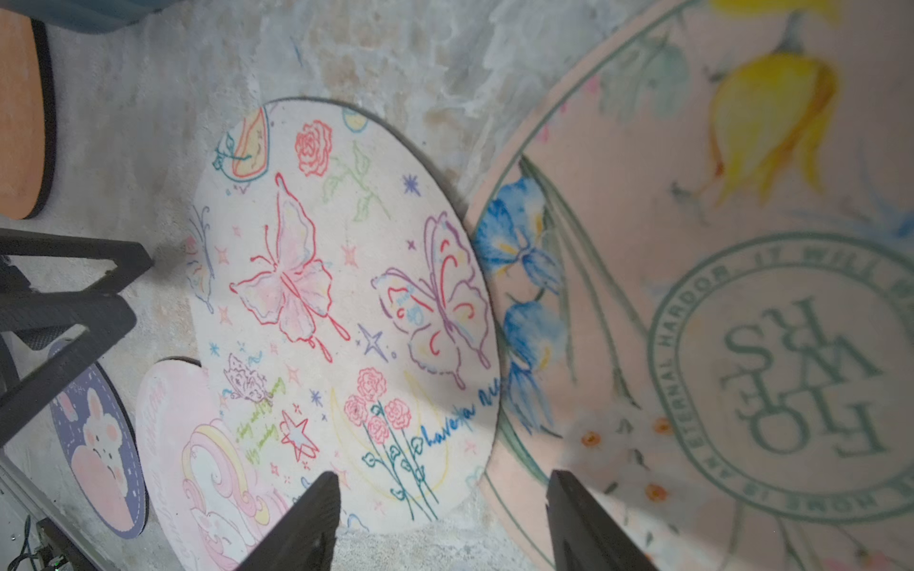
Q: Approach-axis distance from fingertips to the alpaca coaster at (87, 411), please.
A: 15.2 centimetres
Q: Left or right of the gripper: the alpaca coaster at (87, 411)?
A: left
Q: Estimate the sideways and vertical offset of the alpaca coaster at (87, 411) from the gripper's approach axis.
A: left: 33.2 centimetres, down: 13.1 centimetres
